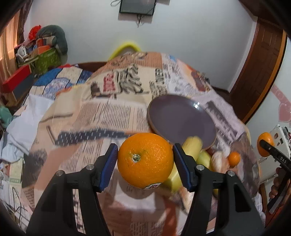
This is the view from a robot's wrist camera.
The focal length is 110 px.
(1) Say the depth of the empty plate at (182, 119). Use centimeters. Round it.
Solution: about 29 centimeters
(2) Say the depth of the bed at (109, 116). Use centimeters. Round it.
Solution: about 24 centimeters
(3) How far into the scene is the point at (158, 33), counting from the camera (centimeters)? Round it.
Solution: about 114 centimeters
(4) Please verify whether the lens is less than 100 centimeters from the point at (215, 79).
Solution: no
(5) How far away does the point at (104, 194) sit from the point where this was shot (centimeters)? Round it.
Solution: about 13 centimeters
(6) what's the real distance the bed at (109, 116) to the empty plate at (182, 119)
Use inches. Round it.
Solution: about 7 inches
